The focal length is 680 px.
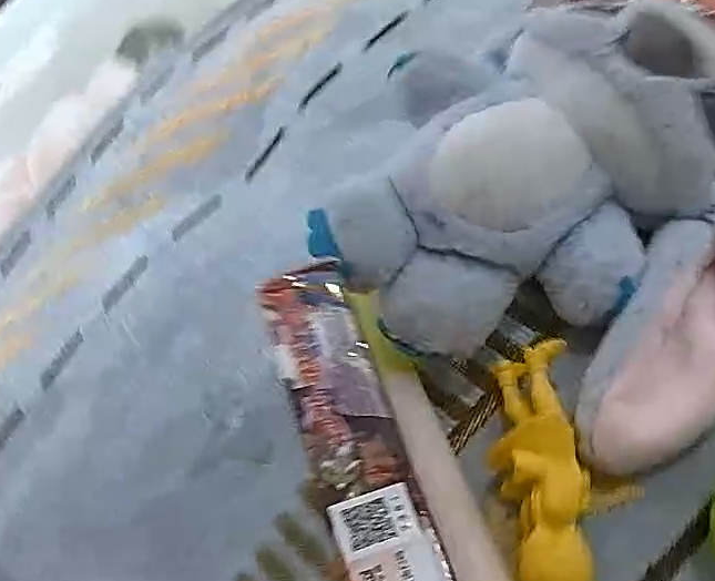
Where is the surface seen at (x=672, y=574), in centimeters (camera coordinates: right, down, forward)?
(6.6, 5.7, 12.2)

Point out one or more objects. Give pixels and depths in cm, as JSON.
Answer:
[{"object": "white highlighter", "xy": [450, 491], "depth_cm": 13.5}, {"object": "patterned rug", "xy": [30, 352], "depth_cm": 27.6}, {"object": "plush toy", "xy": [540, 196], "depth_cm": 15.2}]

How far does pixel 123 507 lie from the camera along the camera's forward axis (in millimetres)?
198

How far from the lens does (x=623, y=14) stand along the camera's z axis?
153mm

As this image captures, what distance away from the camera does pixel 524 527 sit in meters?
0.135

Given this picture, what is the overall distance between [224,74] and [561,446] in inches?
10.79

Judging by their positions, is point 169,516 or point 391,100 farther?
point 391,100

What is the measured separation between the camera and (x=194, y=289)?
24.2cm

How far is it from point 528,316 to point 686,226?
48 millimetres

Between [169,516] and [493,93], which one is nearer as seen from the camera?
[493,93]

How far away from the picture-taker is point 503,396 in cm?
14.9

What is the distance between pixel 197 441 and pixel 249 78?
0.195 metres

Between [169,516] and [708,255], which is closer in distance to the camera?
[708,255]

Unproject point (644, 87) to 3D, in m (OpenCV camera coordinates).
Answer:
(0.063, -0.052, 0.147)

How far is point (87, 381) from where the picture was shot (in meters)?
0.243

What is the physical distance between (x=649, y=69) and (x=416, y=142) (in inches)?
2.30

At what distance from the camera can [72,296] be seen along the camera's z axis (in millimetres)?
283

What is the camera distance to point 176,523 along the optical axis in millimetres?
185
